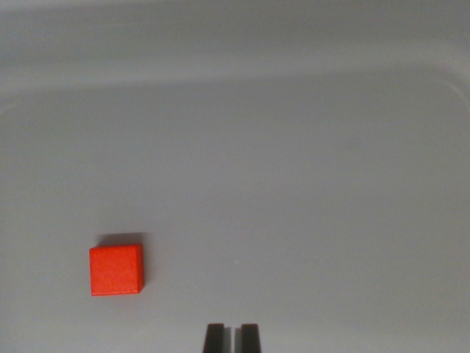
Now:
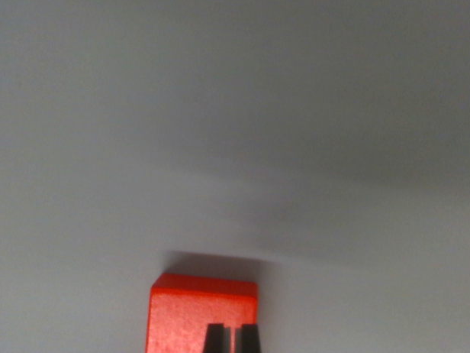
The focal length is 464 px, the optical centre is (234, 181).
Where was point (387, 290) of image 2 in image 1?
[201, 237]
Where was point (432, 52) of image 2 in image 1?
[202, 128]
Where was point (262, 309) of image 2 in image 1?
[146, 255]
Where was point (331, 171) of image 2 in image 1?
[167, 187]
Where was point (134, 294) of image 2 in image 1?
[85, 259]
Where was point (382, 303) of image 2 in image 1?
[200, 243]
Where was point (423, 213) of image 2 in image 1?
[211, 199]
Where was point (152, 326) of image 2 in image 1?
[93, 267]
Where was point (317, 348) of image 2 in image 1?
[174, 269]
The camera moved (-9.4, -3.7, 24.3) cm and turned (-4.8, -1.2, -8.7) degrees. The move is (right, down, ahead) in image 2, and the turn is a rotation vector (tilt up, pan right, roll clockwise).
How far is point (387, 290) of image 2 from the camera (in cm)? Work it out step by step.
Match in image 1: (201, 237)
Lens distortion: small
With the camera's turn undone = (201, 237) rotated by (4.8, 1.2, 8.7) degrees = (206, 193)
Disparity in x = 206 - 387 = -181 px
Pixels from centre = 206 - 234 = -28 px
Depth = (focal length · move right - pixels from centre · move ahead) / disparity = (464 · (-9.4) - (-28) · 24.3) / (-181) = (-4361.6 - (-680.4)) / (-181) = -3681.2 / (-181) = 20.3 cm
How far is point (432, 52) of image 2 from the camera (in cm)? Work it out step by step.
Match in image 1: (202, 128)
Lens distortion: small
With the camera's turn undone = (202, 128) rotated by (4.8, 1.2, 8.7) degrees = (223, 85)
Disparity in x = 223 - 432 = -209 px
Pixels from centre = 223 - 234 = -11 px
Depth = (focal length · move right - pixels from centre · move ahead) / disparity = (464 · (-9.4) - (-11) · 24.3) / (-209) = (-4361.6 - (-267.3)) / (-209) = -4094.3 / (-209) = 19.6 cm
